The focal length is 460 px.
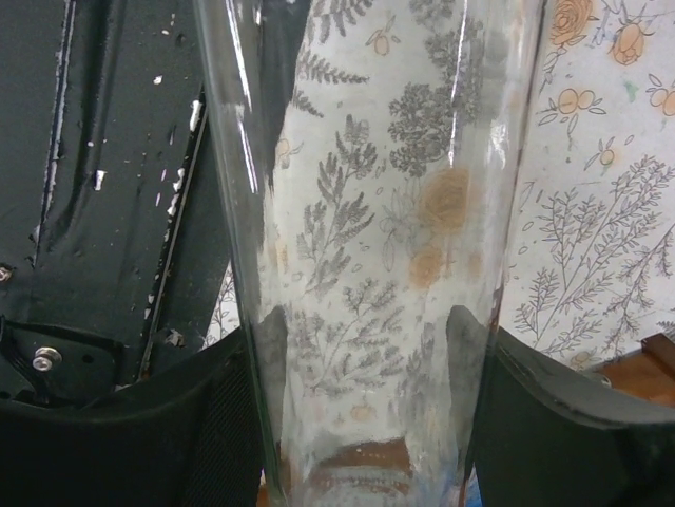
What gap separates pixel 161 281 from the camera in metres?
0.268

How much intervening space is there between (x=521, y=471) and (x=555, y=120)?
0.696 ft

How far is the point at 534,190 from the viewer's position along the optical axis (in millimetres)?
252

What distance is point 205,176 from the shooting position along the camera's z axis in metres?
0.245

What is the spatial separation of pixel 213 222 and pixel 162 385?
0.178m

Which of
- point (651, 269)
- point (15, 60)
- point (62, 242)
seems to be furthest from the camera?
point (651, 269)

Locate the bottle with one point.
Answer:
(386, 211)

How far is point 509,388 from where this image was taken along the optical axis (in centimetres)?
8.2

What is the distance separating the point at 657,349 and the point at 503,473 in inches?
10.88

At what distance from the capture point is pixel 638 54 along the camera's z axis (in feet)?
0.732

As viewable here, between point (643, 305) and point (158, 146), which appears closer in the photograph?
point (158, 146)

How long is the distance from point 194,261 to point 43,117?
98mm

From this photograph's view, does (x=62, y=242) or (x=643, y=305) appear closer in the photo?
(x=62, y=242)

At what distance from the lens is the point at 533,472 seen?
0.070m

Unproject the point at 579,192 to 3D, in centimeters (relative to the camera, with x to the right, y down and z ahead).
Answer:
(14.0, -3.5, 25.4)

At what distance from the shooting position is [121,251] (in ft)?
0.845

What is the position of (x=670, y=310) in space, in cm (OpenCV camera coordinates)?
(22.7, 3.8, 29.1)

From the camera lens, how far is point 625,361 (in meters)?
0.301
